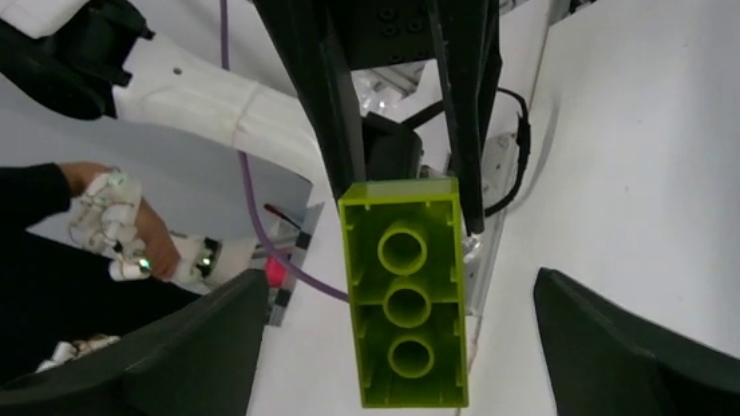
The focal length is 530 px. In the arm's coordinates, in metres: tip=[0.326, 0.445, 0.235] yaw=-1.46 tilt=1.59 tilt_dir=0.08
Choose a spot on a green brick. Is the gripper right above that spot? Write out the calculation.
Green brick: pixel (399, 224)
Where the gripper would land: (401, 279)
Gap right in the picture ≈ 0.014 m
Gap up in the picture ≈ 0.006 m
Picture right, in the arm's axes = (cos(yaw), sin(yaw)) = (cos(-1.46), sin(-1.46)) = (0.111, -0.994)
Picture up, in the arm's axes = (-sin(yaw), cos(yaw)) = (0.994, 0.111)
Move = gap right × picture right + gap up × picture up = 0.014 × (0.111, -0.994) + 0.006 × (0.994, 0.111) = (0.008, -0.013) m
Goal = tip + move = (0.326, 0.445) + (0.008, -0.013) = (0.334, 0.432) m
Length of the move = √(0.008² + (-0.013)²) = 0.015 m
Lined up (within 0.02 m)? 0.015 < 0.02, so yes
